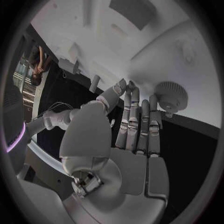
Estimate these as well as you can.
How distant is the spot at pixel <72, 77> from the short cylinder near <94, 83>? 43.2 centimetres
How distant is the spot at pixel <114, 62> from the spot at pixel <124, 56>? 3.5 centimetres
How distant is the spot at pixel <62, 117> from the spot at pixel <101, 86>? 27.5 centimetres
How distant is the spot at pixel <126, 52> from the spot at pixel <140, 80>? 6.2 centimetres
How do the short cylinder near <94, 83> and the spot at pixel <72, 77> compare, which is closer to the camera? the short cylinder near <94, 83>
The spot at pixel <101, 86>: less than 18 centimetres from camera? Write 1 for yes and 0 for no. 0
